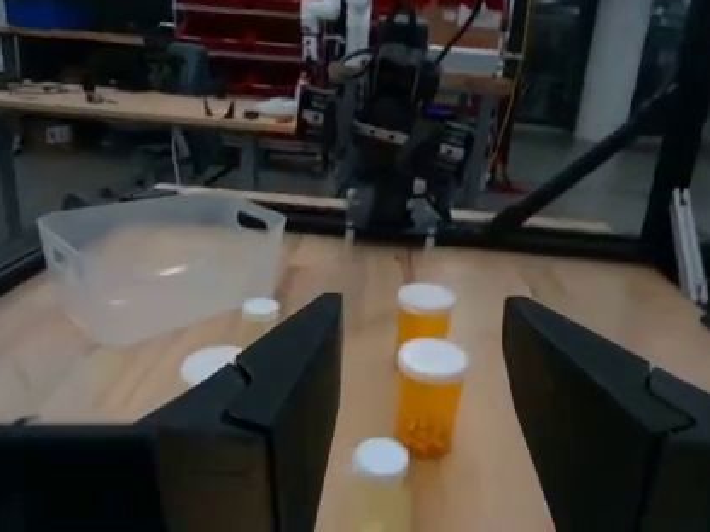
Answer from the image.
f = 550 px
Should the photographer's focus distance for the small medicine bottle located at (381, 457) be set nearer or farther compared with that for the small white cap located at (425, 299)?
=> Nearer
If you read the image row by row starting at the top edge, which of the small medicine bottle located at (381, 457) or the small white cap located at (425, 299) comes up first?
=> The small white cap
